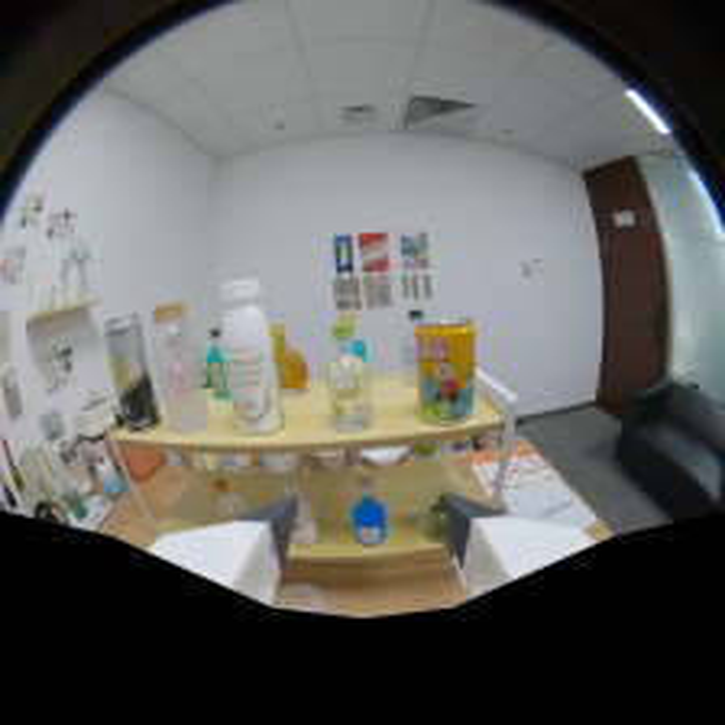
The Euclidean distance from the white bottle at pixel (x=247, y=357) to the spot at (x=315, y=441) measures 9.8 cm.
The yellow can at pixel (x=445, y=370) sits 23.7 cm from the camera.
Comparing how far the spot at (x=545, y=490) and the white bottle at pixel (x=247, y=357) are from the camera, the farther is the spot at (x=545, y=490).
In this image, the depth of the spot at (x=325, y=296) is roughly 201.6 cm.
